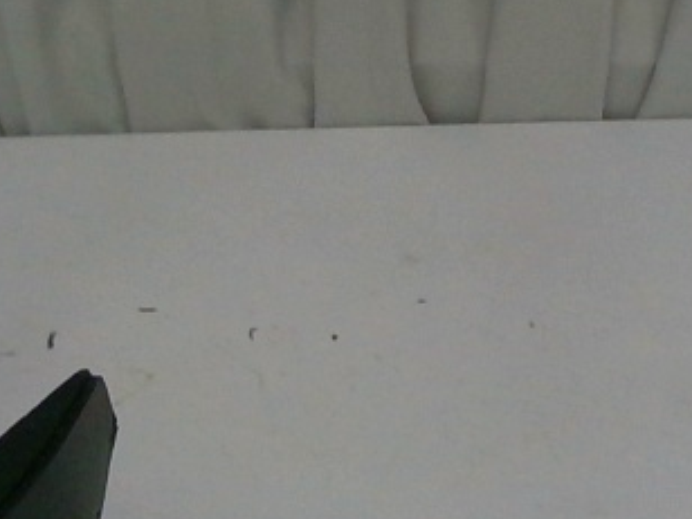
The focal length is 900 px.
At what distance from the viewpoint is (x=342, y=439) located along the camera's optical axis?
17.54 inches

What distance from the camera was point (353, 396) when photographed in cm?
47.0

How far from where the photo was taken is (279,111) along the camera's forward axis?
63.8cm

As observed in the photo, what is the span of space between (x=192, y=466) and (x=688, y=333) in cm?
28.1

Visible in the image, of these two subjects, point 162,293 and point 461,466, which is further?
point 162,293

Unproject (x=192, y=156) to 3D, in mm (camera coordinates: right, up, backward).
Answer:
(-120, 82, -698)

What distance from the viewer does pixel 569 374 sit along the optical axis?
1.572 feet

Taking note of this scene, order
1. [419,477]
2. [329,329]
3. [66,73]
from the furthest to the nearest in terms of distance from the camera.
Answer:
[66,73] > [329,329] > [419,477]

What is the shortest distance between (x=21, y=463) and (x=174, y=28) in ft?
1.789

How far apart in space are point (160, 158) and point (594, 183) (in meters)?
0.330

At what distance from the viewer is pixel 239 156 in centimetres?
69.7

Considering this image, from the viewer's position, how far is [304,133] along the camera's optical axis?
2.354 feet

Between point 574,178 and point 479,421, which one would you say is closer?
point 479,421

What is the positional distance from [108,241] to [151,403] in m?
0.169

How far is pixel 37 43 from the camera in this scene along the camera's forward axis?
23.99 inches

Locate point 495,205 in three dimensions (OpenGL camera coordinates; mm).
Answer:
(105, 39, -631)

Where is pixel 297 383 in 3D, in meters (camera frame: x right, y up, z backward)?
(-0.025, -0.064, -0.478)

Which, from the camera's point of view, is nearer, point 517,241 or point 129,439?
point 129,439

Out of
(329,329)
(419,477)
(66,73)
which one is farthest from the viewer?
(66,73)

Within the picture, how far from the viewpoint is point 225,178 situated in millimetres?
670

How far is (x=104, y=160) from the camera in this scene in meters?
0.693

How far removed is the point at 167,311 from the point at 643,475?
0.275 metres

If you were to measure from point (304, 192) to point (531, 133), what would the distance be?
19.5cm
